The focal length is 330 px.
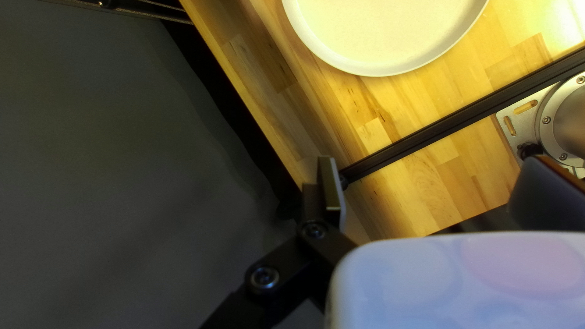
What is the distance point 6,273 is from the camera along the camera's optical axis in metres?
0.24

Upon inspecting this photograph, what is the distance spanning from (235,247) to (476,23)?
0.43 meters

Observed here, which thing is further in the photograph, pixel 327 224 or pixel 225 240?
pixel 225 240

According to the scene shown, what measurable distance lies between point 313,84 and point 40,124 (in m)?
0.31

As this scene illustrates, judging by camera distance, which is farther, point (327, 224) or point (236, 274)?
point (236, 274)

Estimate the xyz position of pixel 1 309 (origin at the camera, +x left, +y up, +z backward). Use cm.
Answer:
(20.2, -9.7, -22.6)

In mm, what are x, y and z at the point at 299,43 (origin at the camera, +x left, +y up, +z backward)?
(-12, 170, -434)

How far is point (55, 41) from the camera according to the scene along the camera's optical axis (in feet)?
1.22

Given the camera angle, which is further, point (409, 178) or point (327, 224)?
point (409, 178)

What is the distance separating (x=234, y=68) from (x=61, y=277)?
0.32m

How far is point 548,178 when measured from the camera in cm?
12.8

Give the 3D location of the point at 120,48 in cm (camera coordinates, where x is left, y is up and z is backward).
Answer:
(24.5, 17.5, -46.5)

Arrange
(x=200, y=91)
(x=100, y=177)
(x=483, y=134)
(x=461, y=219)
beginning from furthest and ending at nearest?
1. (x=200, y=91)
2. (x=461, y=219)
3. (x=483, y=134)
4. (x=100, y=177)

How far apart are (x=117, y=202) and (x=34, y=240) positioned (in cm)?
8.8

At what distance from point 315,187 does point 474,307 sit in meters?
0.08

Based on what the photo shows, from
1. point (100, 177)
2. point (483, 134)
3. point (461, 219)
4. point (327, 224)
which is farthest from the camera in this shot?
point (461, 219)

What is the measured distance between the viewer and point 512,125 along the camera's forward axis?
0.43 meters

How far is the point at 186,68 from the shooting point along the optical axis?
0.60 m

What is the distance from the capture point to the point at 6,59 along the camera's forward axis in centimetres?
31.2

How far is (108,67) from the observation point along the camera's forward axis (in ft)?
1.40

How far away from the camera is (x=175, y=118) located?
19.72 inches

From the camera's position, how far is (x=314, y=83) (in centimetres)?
44.9

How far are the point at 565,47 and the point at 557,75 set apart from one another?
1.27 inches
